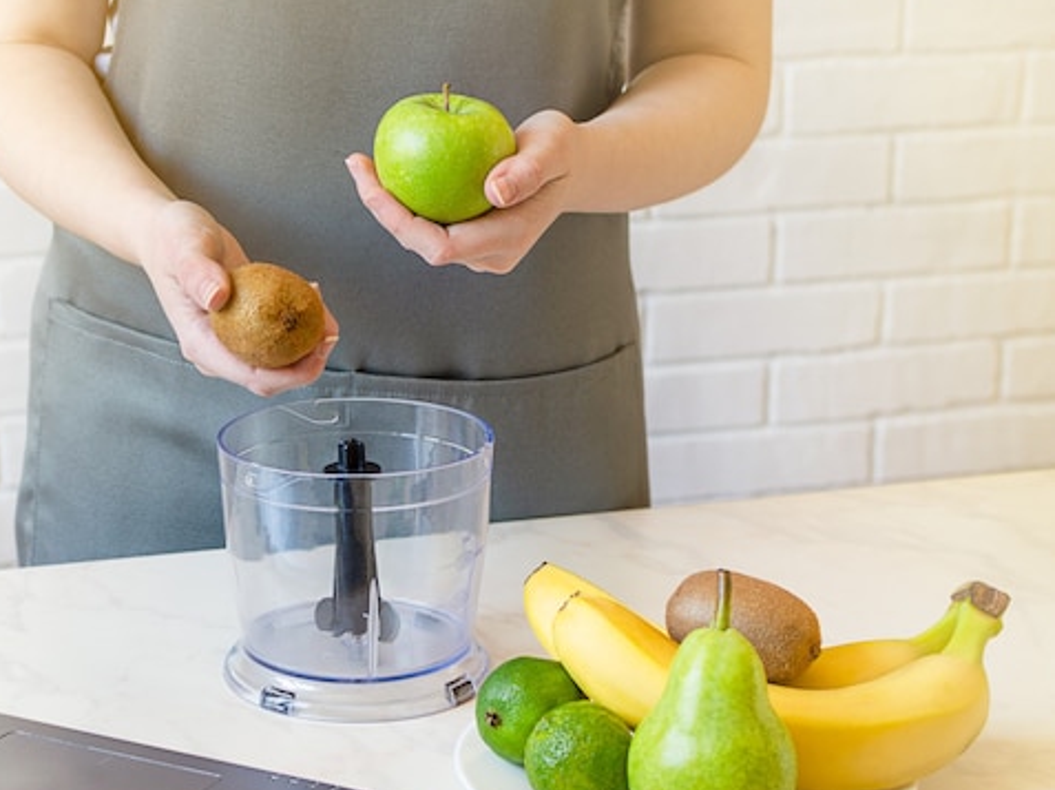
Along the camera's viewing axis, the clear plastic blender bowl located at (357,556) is 136 centimeters out.
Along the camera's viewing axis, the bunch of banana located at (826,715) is 118 centimeters out.
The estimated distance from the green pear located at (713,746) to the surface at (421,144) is 47 centimeters.
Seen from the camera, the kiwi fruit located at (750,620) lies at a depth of 122 centimeters.
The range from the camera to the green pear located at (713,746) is 112 centimeters.
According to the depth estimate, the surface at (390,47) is 164 centimeters from the camera.
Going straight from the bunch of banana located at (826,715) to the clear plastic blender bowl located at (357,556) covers 27 centimeters.
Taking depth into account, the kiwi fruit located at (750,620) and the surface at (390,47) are 54 centimeters apart.
